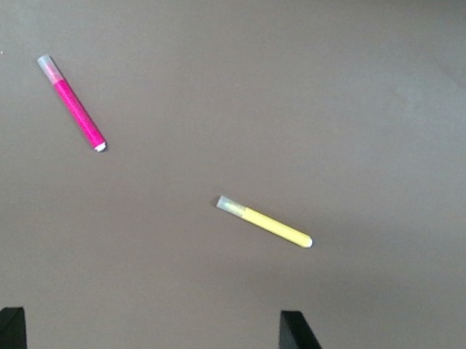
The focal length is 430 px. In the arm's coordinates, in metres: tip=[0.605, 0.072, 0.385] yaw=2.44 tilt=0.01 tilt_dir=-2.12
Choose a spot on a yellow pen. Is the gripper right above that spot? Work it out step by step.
Yellow pen: pixel (225, 204)
Where the gripper would land: (174, 180)
Error right in the image: about 0.064 m
Error up in the image: about -0.032 m
Image right, in the arm's axes = (cos(yaw), sin(yaw)) = (cos(2.44), sin(2.44)) = (-0.764, 0.645)
Image up, in the arm's axes = (-sin(yaw), cos(yaw)) = (-0.645, -0.764)
Move = error right * image right + error up * image up = 0.064 * (-0.764, 0.645) + (-0.032) * (-0.645, -0.764) = (-0.028, 0.066) m
Target = tip + move = (0.605, 0.072) + (-0.028, 0.066) = (0.577, 0.138) m
Distance to move = sqrt((-0.028)^2 + 0.066^2) = 0.072 m
Lined up (within 0.02 m)? 0.072 >= 0.02, so no
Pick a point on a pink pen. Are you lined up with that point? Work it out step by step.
Pink pen: pixel (91, 134)
Where the gripper would land: (174, 180)
Error right in the image: about -0.101 m
Error up in the image: about 0.061 m
Image right, in the arm's axes = (cos(yaw), sin(yaw)) = (cos(2.44), sin(2.44)) = (-0.764, 0.645)
Image up, in the arm's axes = (-sin(yaw), cos(yaw)) = (-0.645, -0.764)
Move = error right * image right + error up * image up = -0.101 * (-0.764, 0.645) + 0.061 * (-0.645, -0.764) = (0.038, -0.112) m
Target = tip + move = (0.605, 0.072) + (0.038, -0.112) = (0.643, -0.040) m
Distance to move = sqrt(0.038^2 + (-0.112)^2) = 0.118 m
Lined up (within 0.02 m)? 0.118 >= 0.02, so no
